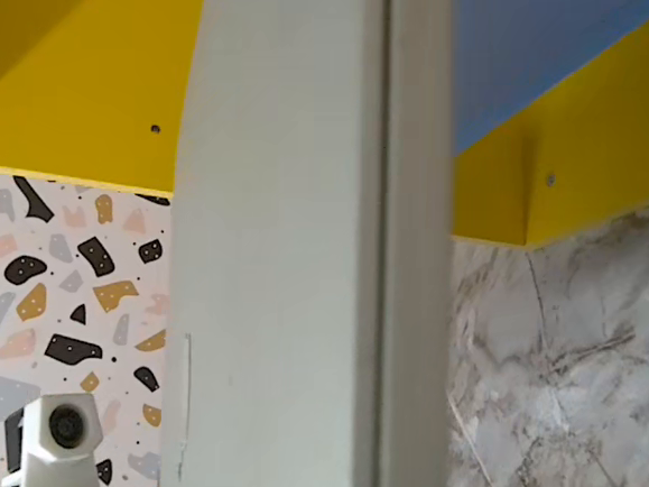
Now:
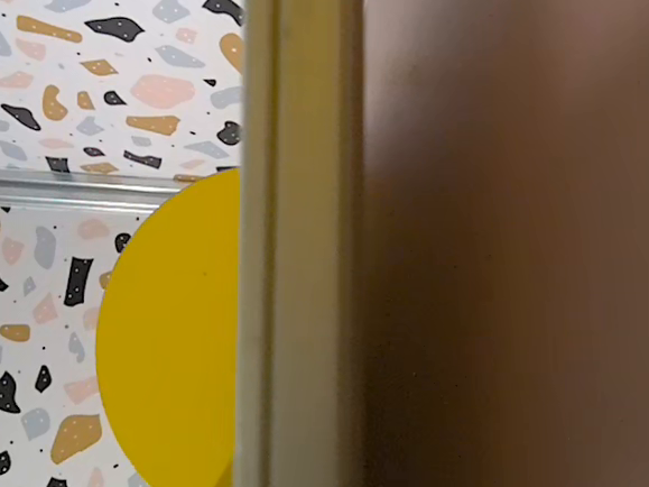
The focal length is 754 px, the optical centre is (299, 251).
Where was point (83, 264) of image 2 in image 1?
out of view
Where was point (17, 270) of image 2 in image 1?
out of view
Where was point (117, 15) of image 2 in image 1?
out of view
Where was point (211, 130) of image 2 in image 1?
out of view
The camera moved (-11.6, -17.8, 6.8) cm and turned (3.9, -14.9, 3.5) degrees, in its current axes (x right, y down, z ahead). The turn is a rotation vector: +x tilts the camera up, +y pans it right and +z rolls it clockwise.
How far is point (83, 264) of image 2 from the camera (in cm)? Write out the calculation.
Match in image 1: out of view, so can't triangulate
Estimated depth ≈ 85.6 cm
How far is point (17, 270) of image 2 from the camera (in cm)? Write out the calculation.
Match in image 1: out of view, so can't triangulate
Estimated depth ≈ 85.4 cm
